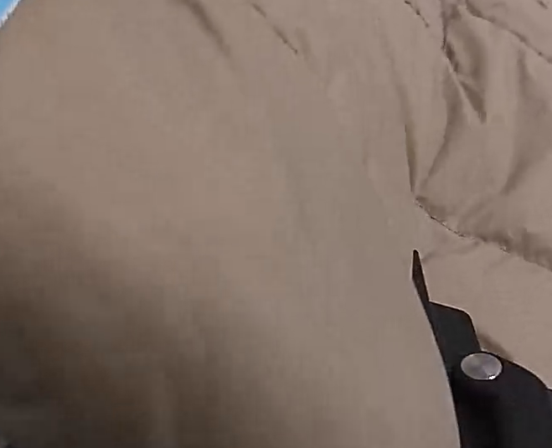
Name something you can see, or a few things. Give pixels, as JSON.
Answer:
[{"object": "coat", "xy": [270, 99]}]

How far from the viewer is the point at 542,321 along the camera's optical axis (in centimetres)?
15.2

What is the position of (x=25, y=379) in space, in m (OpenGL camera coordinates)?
(-0.029, -0.019, -0.053)

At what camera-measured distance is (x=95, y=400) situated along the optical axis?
0.175 ft

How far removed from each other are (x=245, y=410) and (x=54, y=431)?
0.076ft

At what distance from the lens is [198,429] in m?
0.055

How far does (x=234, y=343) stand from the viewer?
58mm

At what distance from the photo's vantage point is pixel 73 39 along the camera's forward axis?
0.233ft

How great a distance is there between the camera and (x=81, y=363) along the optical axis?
53mm

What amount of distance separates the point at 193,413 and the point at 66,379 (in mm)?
15

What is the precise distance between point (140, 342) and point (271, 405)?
0.053 ft

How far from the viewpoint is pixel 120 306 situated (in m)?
0.055

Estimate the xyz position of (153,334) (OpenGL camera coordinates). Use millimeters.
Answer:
(-14, -12, -56)

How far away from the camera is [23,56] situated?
0.068 meters
